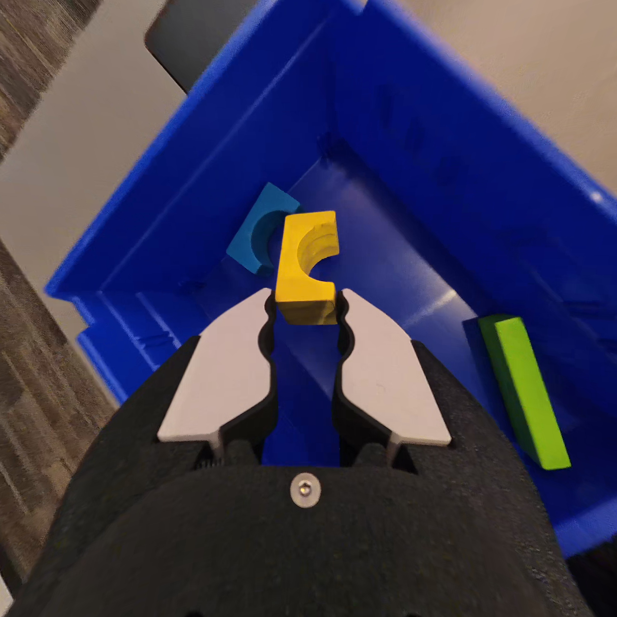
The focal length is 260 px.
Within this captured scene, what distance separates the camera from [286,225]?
0.15m

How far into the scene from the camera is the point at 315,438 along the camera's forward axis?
8.56 inches

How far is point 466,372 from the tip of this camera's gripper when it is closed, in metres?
0.13

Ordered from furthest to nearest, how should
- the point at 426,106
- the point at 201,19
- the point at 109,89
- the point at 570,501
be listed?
the point at 109,89, the point at 201,19, the point at 570,501, the point at 426,106

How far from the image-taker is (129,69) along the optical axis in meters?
0.25

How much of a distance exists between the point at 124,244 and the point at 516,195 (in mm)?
203

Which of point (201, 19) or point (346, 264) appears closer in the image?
point (346, 264)

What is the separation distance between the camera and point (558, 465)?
0.15m

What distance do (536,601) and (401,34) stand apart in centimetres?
16.0

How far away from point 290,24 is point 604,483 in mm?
281

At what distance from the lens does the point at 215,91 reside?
12.1 centimetres

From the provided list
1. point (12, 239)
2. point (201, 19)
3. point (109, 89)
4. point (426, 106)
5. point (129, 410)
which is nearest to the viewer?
point (129, 410)

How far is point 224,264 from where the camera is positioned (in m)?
0.23

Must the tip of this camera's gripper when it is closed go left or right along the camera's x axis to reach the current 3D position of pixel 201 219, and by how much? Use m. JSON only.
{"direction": "left", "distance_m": 0.073}

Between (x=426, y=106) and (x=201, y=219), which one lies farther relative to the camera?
(x=201, y=219)

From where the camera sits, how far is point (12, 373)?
140.9cm

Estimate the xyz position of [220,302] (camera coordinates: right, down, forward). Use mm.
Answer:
(-79, -5, 234)

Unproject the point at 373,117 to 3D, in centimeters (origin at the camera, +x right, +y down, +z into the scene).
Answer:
(3.7, -10.9, 14.8)

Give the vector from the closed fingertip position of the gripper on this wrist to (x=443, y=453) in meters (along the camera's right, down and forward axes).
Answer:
(0.032, 0.042, -0.084)

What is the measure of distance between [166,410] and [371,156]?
19.3 centimetres

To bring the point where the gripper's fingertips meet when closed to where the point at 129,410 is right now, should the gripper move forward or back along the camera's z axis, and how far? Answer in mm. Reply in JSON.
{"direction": "back", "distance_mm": 77}

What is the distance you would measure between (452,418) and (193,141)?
16.4cm

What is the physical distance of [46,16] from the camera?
1221mm

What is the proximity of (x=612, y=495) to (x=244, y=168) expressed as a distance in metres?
0.28

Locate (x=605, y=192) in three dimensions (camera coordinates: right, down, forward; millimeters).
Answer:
(96, -38, 84)

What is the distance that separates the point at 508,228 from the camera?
0.410ft
